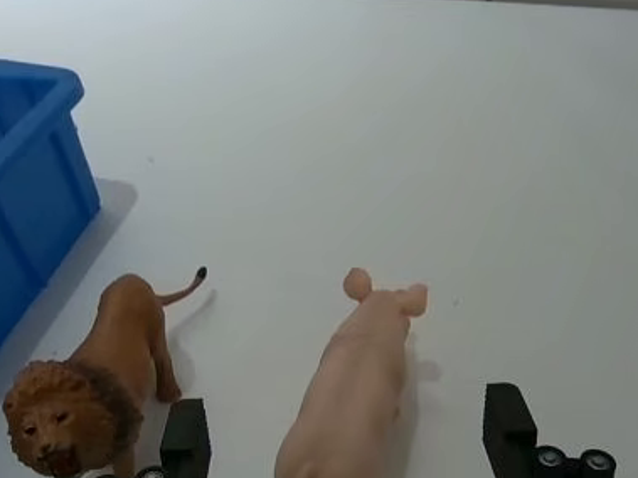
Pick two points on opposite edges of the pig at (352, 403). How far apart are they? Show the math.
Physical size ≈ 3.0 cm
Edges: (308, 386), (396, 420)
Size in the image = √((396 - 308)² + (420 - 386)²) = 94 px
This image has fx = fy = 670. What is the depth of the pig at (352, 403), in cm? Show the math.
Distance = focal length · physical size / size in the image = 670 · 3.0 / 94 = 21.4 cm
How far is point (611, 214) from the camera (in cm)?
31.9
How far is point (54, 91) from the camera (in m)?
0.29
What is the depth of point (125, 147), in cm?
37.5
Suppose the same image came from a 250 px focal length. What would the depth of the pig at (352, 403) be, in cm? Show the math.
Distance = focal length · physical size / size in the image = 250 · 3.0 / 94 = 8.0 cm
